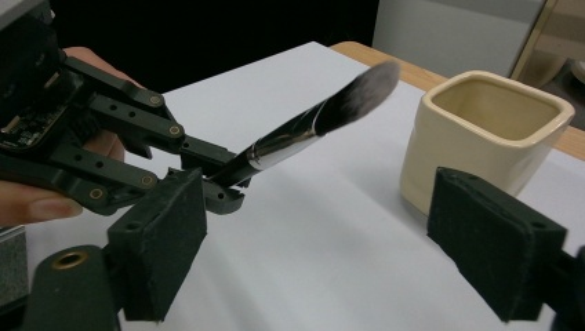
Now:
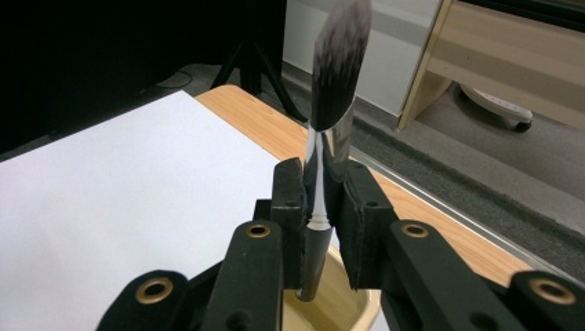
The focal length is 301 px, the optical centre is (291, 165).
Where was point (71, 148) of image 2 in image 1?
[237, 77]
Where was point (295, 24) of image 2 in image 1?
[385, 13]
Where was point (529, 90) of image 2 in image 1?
out of view
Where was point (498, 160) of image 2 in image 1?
out of view
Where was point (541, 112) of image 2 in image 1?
out of view
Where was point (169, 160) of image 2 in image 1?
[316, 85]
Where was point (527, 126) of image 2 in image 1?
out of view
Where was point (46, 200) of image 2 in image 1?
[230, 106]
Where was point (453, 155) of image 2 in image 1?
hidden
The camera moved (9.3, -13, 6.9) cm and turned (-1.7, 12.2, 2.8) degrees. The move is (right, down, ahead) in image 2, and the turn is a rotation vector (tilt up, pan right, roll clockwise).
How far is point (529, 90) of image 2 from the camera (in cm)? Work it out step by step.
Match in image 1: out of view, so can't triangulate
Depth by eye ~ 104.1 cm
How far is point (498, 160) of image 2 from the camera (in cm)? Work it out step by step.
Match in image 1: out of view, so can't triangulate
Depth by eye ~ 136.0 cm
